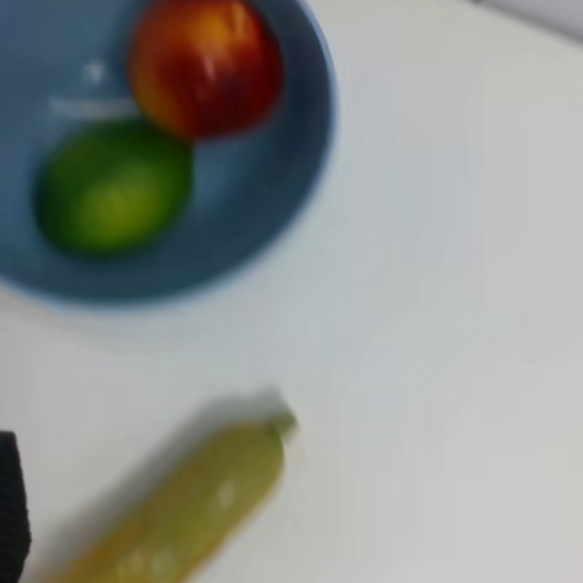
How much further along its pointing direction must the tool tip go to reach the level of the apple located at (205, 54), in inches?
11.7 in forward.
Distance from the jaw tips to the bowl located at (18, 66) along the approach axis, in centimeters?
Still 32.6 cm.
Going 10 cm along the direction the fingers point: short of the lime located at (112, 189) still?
Yes.
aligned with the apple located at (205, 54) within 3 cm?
No.
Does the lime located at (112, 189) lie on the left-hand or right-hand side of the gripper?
Left.
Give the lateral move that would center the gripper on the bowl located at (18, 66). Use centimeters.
Probably 14.9 cm left.
